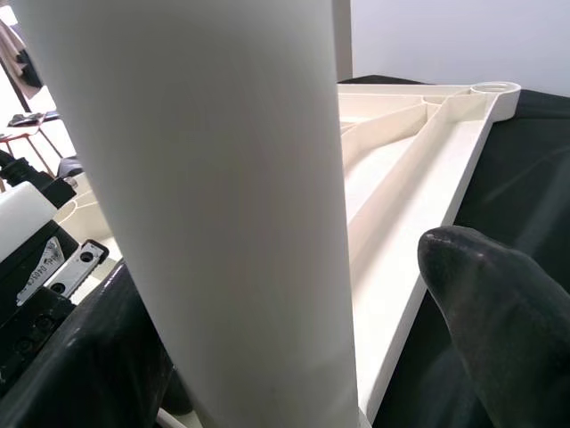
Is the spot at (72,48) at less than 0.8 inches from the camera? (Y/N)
N
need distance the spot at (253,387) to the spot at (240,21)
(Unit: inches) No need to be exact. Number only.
2
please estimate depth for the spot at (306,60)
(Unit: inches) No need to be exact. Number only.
2
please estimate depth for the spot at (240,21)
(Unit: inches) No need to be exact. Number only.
2
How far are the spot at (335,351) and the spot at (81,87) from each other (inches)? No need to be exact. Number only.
2
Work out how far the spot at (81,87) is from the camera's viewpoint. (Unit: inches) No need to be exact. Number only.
2
